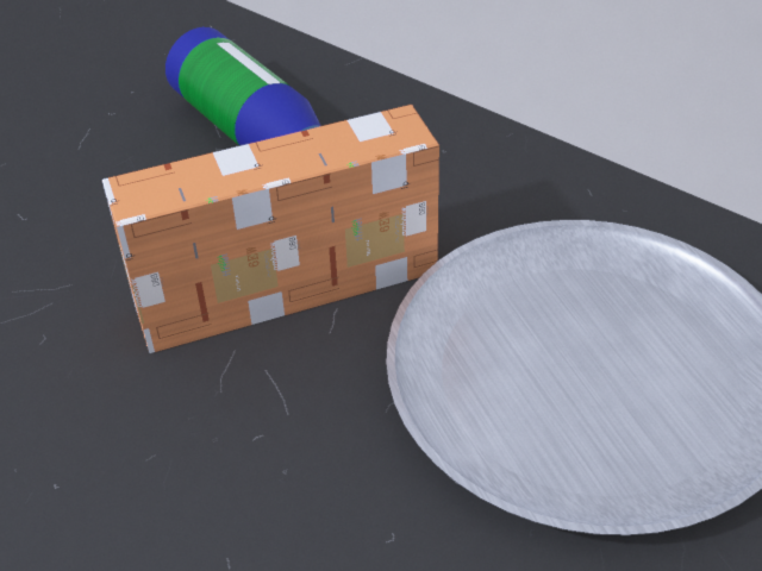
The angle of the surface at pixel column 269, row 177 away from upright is 90 deg.
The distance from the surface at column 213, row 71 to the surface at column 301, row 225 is 156mm.
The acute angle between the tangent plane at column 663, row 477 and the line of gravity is 90 deg.
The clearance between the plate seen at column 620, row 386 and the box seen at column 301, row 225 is 4mm.
